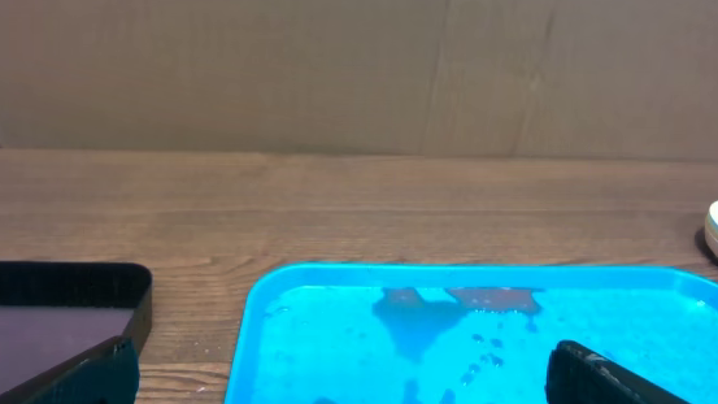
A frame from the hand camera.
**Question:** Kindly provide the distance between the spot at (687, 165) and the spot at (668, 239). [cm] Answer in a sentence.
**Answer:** That's roughly 27.6 cm.

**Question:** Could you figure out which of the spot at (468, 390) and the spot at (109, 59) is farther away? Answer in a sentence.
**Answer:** The spot at (109, 59) is more distant.

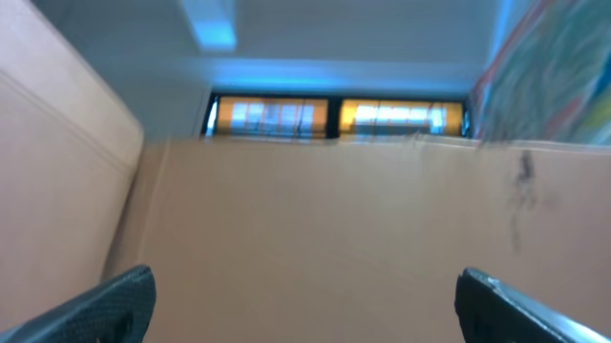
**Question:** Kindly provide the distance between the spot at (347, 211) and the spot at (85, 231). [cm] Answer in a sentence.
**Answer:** That's roughly 59.0 cm.

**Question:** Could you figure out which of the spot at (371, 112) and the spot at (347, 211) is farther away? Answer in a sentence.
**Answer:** The spot at (371, 112) is more distant.

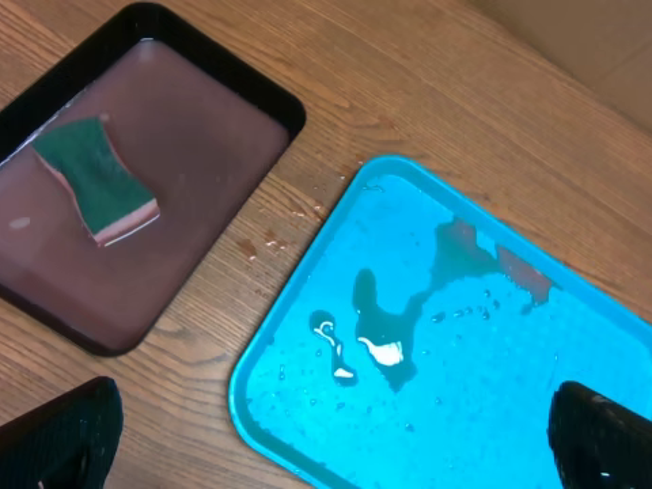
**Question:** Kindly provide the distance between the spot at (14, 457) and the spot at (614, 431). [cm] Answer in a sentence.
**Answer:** That's roughly 9.6 cm.

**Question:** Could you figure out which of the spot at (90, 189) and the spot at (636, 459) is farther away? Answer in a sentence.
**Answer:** The spot at (90, 189) is more distant.

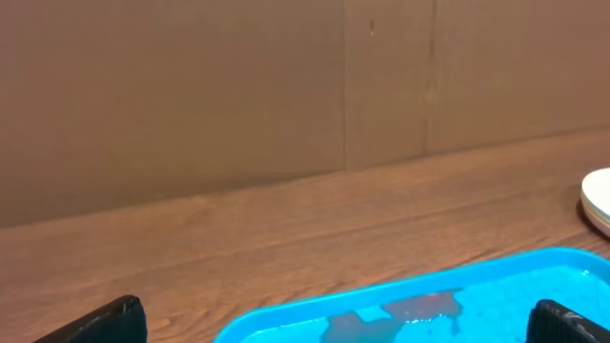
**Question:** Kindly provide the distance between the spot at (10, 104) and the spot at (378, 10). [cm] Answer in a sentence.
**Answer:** That's roughly 51.2 cm.

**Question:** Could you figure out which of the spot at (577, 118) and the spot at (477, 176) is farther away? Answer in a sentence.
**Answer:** The spot at (577, 118) is more distant.

